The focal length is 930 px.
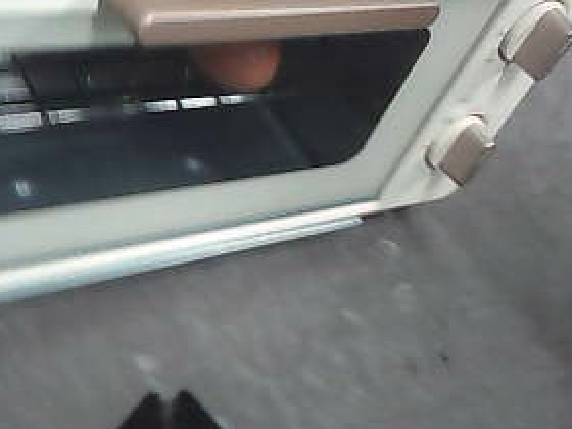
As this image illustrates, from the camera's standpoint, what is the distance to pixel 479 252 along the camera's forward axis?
59.7cm

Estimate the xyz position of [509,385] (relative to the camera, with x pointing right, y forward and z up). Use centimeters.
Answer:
(11.9, 52.4, -9.2)

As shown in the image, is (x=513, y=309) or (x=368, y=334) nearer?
(x=368, y=334)

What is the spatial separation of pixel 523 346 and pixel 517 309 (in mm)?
29

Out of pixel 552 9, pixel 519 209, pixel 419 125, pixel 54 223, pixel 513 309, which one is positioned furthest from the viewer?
pixel 519 209

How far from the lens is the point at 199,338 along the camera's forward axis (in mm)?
459

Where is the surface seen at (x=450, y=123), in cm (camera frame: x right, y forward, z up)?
(8.6, 50.6, 4.8)

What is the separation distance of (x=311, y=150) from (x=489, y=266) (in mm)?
178

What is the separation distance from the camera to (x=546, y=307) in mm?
583

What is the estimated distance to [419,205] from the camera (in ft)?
1.990

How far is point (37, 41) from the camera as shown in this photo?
0.307 meters

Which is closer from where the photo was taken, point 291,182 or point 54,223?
point 54,223

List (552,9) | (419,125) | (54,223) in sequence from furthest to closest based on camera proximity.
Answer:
(419,125) → (552,9) → (54,223)

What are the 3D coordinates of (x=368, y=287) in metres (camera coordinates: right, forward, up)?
(0.046, 0.535, -0.041)

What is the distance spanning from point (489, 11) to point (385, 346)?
181mm

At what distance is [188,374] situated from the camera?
0.442 meters

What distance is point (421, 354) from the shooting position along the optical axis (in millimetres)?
514

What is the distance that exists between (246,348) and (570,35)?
21.6 centimetres

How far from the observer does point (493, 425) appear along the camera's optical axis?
0.498m

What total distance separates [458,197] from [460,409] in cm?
17.5

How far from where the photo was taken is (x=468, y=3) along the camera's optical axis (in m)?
0.429

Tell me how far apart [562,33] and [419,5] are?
12.9 centimetres

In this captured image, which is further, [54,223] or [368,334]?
[368,334]
